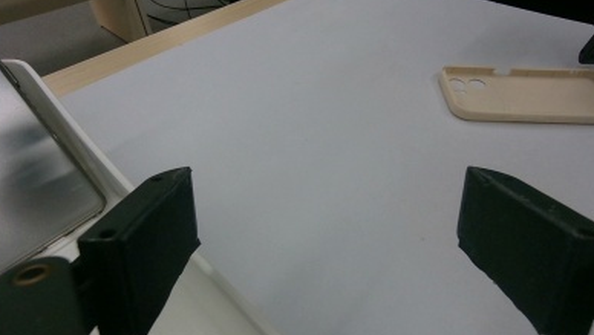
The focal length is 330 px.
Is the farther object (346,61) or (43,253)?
(346,61)

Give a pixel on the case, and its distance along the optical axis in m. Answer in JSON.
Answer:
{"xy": [528, 95], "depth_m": 0.332}

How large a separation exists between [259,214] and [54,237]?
5.32 inches

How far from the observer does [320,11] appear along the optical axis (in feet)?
1.573

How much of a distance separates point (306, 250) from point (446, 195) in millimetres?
117

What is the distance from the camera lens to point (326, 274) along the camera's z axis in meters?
0.209

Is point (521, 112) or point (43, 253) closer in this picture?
point (43, 253)

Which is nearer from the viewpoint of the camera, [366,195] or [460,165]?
[366,195]

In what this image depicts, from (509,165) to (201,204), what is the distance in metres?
0.251

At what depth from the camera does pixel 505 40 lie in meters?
0.414

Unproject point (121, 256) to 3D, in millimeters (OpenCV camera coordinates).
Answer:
(-33, 17, 64)

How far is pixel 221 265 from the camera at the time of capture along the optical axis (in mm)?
212

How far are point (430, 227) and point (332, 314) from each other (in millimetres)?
94

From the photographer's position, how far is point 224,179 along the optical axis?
0.859 feet

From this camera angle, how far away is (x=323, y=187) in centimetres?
25.8

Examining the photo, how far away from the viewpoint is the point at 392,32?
1.422ft

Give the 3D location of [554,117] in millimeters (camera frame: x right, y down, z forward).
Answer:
(243, -47, 306)

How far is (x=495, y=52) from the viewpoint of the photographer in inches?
15.55
